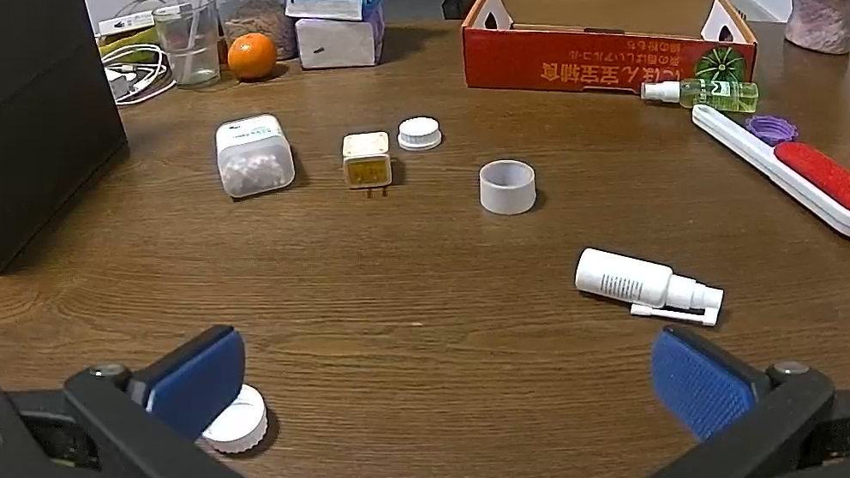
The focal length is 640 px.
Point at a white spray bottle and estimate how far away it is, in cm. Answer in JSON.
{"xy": [643, 281], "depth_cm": 39.3}
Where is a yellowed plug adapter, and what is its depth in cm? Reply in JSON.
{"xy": [366, 159], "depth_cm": 53.6}
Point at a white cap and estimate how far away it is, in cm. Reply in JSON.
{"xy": [420, 134], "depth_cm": 60.2}
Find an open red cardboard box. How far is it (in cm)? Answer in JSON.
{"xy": [608, 48], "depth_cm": 67.2}
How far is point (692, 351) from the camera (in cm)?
12.1
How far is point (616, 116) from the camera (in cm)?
65.1
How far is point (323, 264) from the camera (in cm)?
46.4
